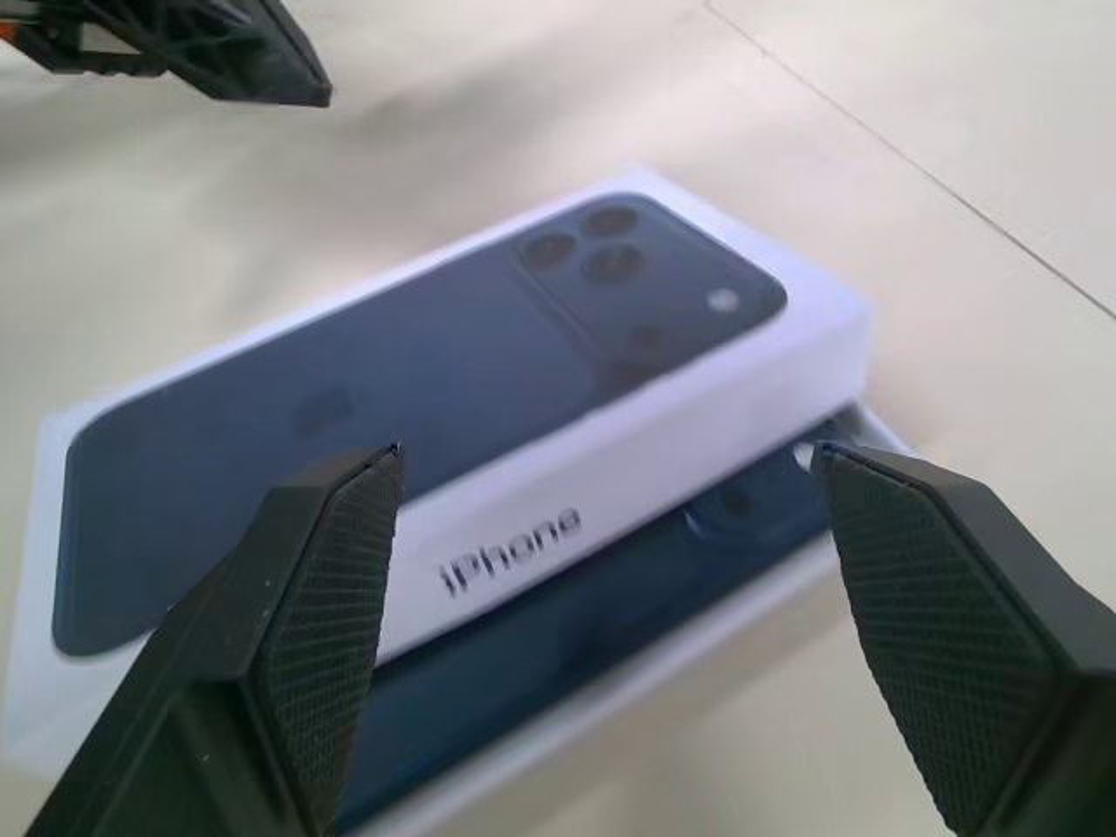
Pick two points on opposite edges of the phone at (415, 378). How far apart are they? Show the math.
Physical size ~ 15.8 cm
Opposite edges: (58, 556), (705, 235)
Apparent size = sqrt((705 - 58)**2 + (556 - 235)**2) = 722 px
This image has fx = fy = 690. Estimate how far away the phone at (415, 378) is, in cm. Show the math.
Depth = focal length * physical size / apparent size = 690 * 15.8 / 722 = 15.1 cm
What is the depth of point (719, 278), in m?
0.157
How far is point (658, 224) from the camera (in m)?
0.176
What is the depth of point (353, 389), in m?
0.149
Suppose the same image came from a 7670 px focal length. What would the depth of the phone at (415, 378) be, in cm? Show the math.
Depth = focal length * physical size / apparent size = 7670 * 15.8 / 722 = 167.8 cm
